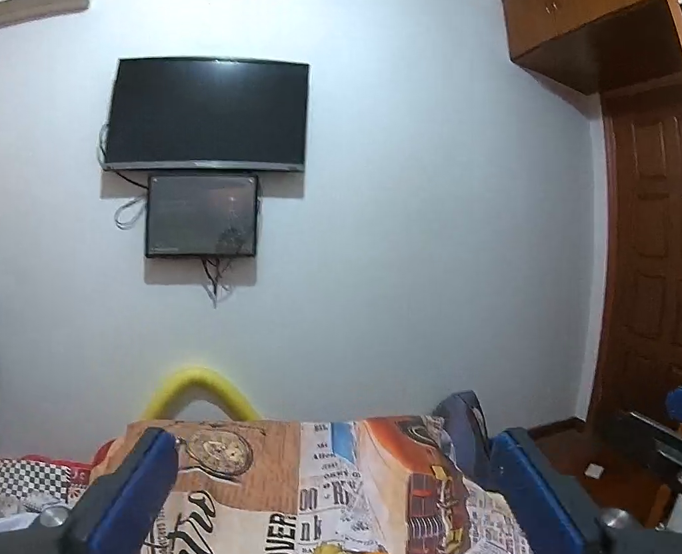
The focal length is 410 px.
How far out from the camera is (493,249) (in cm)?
181.5

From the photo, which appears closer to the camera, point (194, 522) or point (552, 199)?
point (194, 522)

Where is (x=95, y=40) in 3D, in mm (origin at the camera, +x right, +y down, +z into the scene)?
(-953, -968, 1212)

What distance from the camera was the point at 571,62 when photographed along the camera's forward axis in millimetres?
1655

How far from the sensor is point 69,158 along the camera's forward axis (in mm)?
1229

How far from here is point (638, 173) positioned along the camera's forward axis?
5.693ft

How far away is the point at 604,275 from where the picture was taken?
1.99 meters

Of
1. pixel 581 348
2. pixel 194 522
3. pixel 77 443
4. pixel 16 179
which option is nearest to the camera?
pixel 194 522

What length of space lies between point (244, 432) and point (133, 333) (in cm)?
80.7

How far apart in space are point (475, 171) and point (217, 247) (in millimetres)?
1164

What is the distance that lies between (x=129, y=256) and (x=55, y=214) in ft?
1.13

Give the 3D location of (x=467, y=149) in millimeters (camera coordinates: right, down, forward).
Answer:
(566, -587, 1739)

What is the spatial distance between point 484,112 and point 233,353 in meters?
1.54

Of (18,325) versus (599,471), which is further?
(599,471)

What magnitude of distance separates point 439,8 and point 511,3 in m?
0.45

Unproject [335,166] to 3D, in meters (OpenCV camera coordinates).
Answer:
(-0.022, -0.430, 1.554)

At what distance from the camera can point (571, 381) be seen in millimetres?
2088

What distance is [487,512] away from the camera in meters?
0.57

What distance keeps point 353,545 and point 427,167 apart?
1501 mm

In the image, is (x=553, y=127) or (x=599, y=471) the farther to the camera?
(x=553, y=127)

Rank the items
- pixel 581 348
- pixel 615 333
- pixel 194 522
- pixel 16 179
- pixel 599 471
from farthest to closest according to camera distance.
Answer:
pixel 581 348 → pixel 615 333 → pixel 599 471 → pixel 16 179 → pixel 194 522

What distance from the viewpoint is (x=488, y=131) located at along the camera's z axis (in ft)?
5.82

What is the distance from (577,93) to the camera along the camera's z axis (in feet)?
6.50
